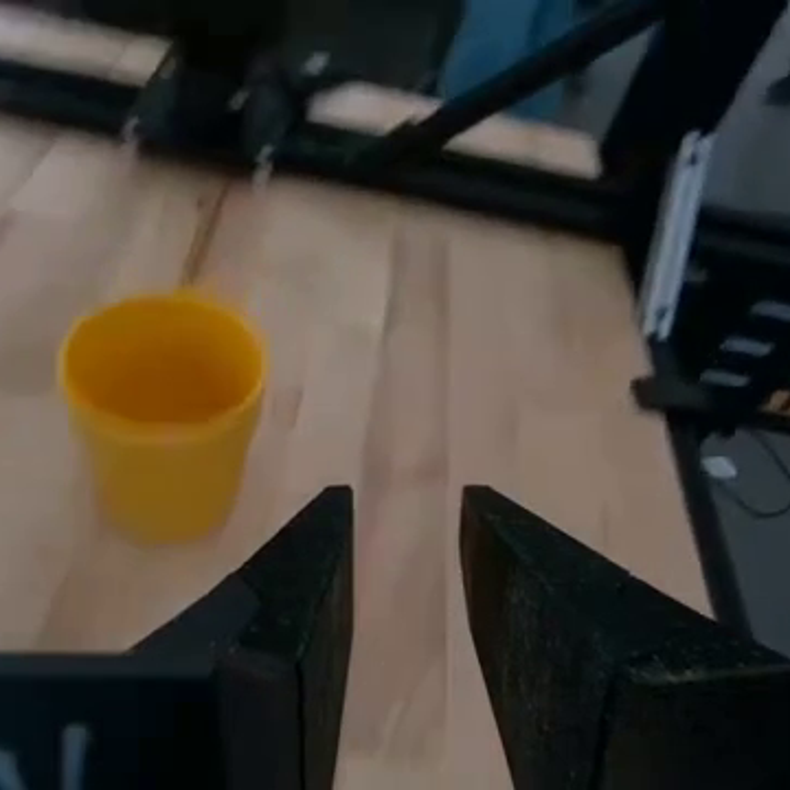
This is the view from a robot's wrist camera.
Question: If this photo were flipped left to right, which half would the yellow mug appear in, left or right?
Answer: Right

Question: Judging by the camera image, is 'the gripper is not to the left of the yellow mug' true or false?
Answer: True

